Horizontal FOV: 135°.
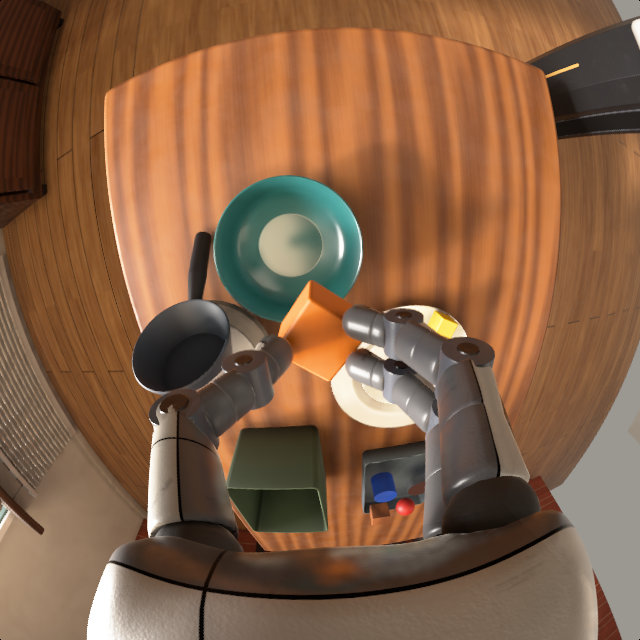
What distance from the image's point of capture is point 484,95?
0.24 meters

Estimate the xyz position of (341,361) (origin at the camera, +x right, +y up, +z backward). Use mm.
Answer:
(11, -21, -137)

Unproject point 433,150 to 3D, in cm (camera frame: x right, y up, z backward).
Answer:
(14.4, 21.5, -27.8)

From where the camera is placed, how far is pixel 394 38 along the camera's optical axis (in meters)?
0.21

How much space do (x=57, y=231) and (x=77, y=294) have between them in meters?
0.38

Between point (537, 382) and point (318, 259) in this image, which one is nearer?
point (318, 259)

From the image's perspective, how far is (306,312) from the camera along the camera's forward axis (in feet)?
0.41

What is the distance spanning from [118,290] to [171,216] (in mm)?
1093

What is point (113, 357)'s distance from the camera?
121.2 cm

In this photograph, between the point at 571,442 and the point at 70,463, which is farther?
the point at 571,442

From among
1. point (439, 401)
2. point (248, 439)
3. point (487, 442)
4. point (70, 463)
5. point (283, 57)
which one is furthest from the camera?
point (70, 463)

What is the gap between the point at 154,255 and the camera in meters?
0.32

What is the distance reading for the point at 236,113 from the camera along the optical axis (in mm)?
256

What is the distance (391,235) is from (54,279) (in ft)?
5.76

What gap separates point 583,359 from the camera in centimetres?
131.6

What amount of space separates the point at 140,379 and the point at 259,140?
293mm

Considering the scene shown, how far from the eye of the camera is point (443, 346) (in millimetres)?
77

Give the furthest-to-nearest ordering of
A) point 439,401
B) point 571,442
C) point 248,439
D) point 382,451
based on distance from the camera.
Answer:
point 571,442, point 382,451, point 248,439, point 439,401

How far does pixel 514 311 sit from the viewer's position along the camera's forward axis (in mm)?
367

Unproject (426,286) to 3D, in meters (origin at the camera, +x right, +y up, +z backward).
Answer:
(0.145, 0.046, -0.350)

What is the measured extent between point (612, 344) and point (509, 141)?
2.40 meters

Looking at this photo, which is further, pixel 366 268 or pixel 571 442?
pixel 571 442

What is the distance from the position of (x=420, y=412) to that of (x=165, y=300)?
37.1 cm
